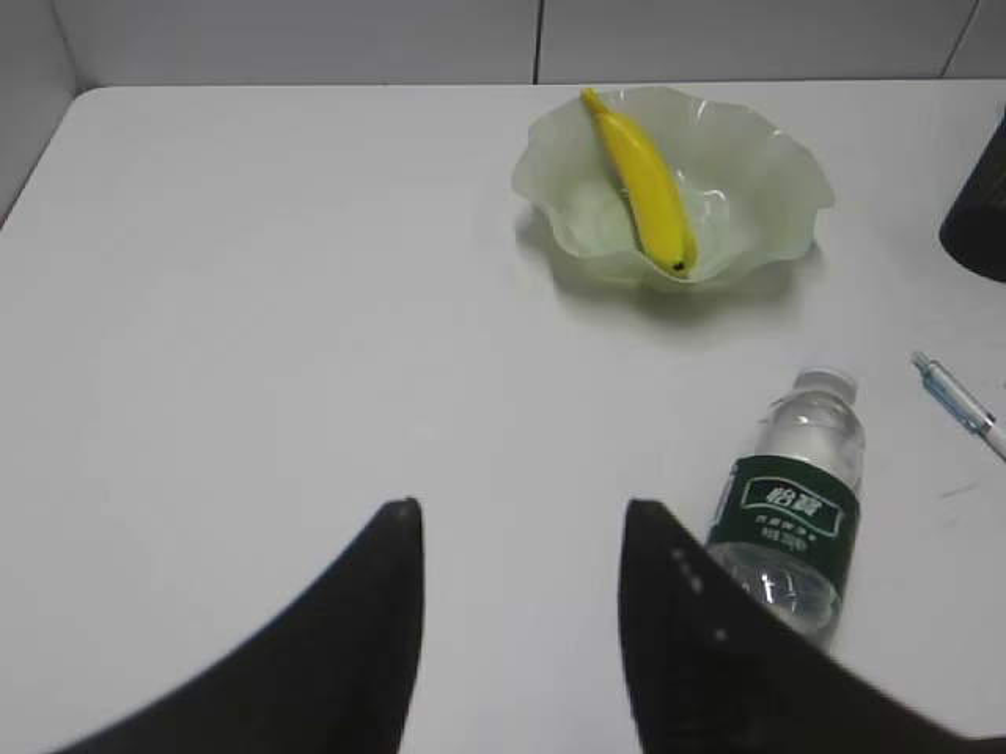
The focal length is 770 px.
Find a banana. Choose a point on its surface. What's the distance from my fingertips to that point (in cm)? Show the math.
Where the fingertips would meet: pixel (520, 576), depth ≈ 12.0 cm
Banana: pixel (662, 223), depth ≈ 49.3 cm
Ahead = object depth - fingertip depth = 49.3 - 12.0 = 37.3 cm
Right of the fingertips ≈ 9.9 cm
Down from the fingertips ≈ -11.5 cm
Straight-line distance = √(ahead² + right² + down²) = √(37.3² + 9.9² + (-11.5)²) = 40.3 cm
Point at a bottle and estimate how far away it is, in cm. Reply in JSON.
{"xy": [788, 514], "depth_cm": 34.3}
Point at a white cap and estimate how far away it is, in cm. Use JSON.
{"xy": [815, 377], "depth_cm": 42.0}
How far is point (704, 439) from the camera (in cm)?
43.7
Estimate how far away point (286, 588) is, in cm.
36.5
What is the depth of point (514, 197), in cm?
58.2
